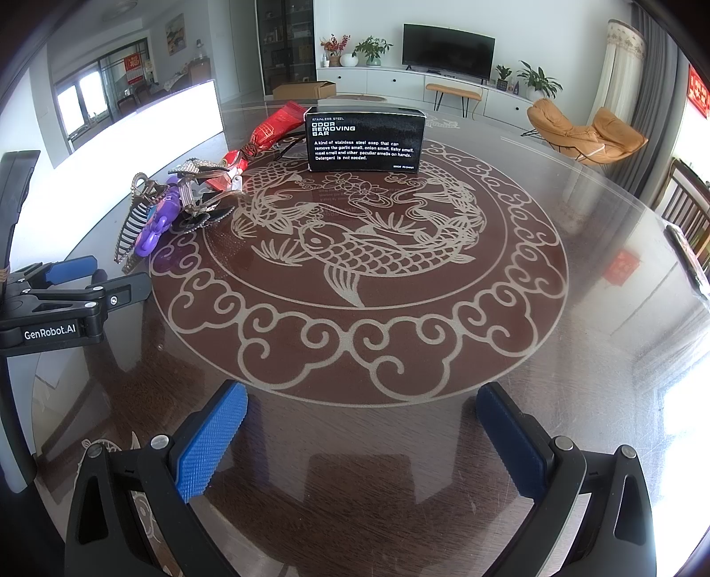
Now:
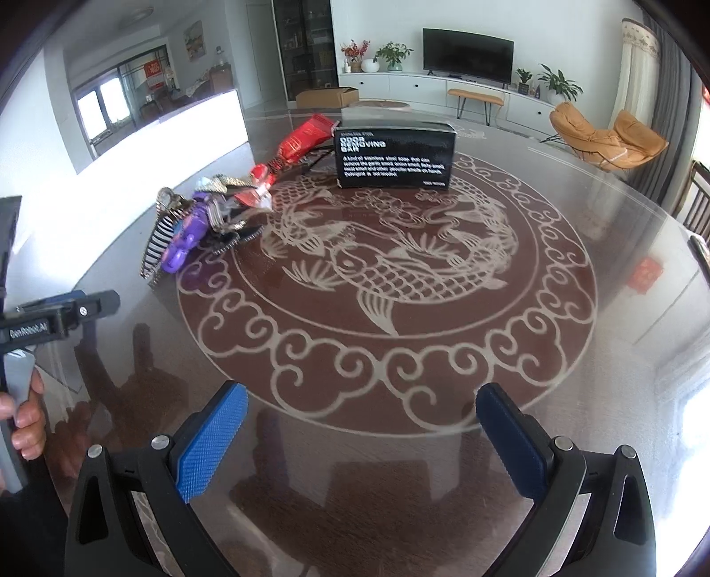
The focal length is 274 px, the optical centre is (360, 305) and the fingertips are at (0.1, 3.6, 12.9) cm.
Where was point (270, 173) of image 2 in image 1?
[243, 158]
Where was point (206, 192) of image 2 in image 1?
[179, 173]
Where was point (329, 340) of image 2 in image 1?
[296, 313]
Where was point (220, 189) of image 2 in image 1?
[192, 170]
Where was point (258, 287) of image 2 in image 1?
[227, 266]
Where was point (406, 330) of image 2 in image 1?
[372, 302]
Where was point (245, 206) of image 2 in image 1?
[217, 190]
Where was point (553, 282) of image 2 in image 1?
[522, 258]
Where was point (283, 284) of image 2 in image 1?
[252, 262]
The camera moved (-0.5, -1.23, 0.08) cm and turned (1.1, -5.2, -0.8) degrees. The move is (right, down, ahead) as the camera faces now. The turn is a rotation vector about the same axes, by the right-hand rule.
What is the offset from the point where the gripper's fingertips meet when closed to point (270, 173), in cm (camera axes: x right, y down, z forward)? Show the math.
In image 1: (243, 158)
Lens distortion: too large to triangulate
Estimated depth ≈ 24.7 cm
Right of the camera ≈ -9.2 cm
Down from the camera ≈ -13.5 cm
From the fingertips = (right, down, depth) - fingertips = (-9.2, -13.5, 24.7) - (0.1, 3.6, 12.9) = (-9.3, -17.1, 11.8) cm
Would the fingertips close on that exact spot? no
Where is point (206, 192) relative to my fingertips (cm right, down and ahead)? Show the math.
In image 1: (179, 173)
Lens distortion: too large to triangulate
Estimated depth ≈ 17.9 cm
Right of the camera ≈ -12.2 cm
Down from the camera ≈ -8.9 cm
From the fingertips = (right, down, depth) - fingertips = (-12.2, -8.9, 17.9) - (0.1, 3.6, 12.9) = (-12.3, -12.5, 5.0) cm
Would the fingertips close on that exact spot? no
